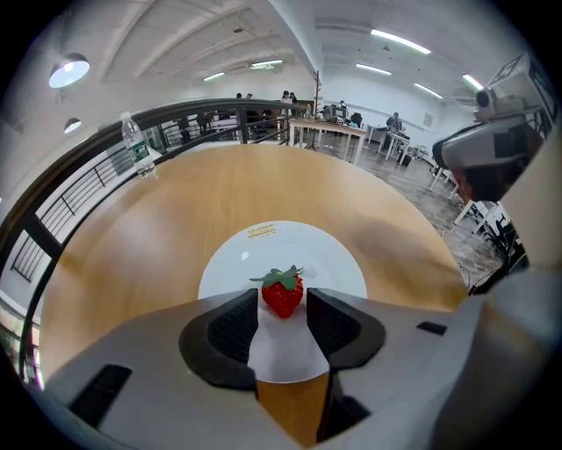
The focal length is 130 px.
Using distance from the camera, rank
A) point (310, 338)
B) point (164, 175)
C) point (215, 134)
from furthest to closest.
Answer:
point (215, 134) > point (164, 175) > point (310, 338)

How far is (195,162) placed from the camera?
36.8cm

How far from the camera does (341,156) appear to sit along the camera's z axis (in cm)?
280.3

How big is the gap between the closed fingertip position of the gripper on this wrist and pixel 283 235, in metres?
0.062

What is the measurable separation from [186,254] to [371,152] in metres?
5.342

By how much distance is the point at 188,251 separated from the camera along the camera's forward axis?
14.2cm

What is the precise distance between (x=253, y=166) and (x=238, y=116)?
978 mm

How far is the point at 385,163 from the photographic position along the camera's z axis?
3.038 metres

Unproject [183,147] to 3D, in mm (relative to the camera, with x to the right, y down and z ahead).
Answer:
(-542, -428, 576)

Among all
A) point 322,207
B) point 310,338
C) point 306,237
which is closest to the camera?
point 310,338

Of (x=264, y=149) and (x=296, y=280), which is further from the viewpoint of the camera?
(x=264, y=149)

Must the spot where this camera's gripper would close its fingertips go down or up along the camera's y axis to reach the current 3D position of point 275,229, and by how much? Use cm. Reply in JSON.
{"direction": "up", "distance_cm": 4.6}

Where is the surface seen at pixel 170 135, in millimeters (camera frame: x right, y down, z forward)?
(-4593, -3670, 3910)

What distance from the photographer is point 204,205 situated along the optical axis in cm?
20.6

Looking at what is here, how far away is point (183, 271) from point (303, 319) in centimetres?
13.4

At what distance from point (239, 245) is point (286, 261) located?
5.7cm

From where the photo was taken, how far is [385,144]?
3761 millimetres

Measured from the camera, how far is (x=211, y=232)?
6.51 inches

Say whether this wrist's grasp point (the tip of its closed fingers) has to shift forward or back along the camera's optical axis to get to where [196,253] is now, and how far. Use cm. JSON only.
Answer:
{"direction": "forward", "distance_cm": 3.2}

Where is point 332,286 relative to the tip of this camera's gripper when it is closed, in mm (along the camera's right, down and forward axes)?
(42, 9, 9)

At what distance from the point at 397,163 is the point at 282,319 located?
16.752 feet

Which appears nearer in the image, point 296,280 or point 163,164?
point 296,280

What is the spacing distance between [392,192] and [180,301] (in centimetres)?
42.7

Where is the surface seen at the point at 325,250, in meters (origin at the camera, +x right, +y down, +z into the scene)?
(0.049, 0.030, 0.144)

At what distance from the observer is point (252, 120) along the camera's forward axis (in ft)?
11.560

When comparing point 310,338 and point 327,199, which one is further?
point 327,199

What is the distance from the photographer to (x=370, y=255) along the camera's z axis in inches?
5.71
